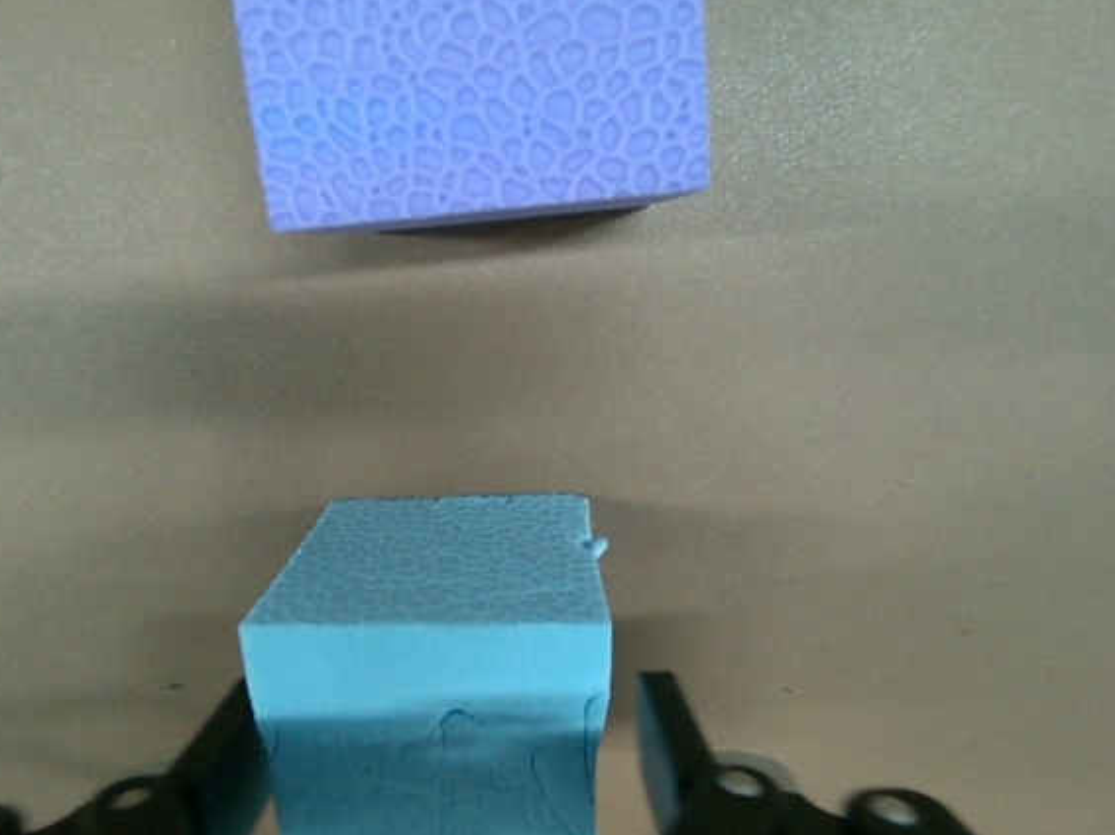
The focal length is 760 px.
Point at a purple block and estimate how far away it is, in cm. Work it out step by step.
Position in the image: (469, 87)
Edge pixels: (249, 96), (707, 86)
Size in pixels = √((707 - 249)² + (96 - 86)²) = 458 px
True size ≈ 5.6 cm
Distance = focal length · true size / size in pixels = 760 · 5.6 / 458 = 9.3 cm
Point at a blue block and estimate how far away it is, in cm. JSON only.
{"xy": [427, 708], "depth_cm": 11.8}
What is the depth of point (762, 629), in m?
0.173
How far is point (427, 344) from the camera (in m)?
0.159
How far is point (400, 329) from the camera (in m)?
0.159
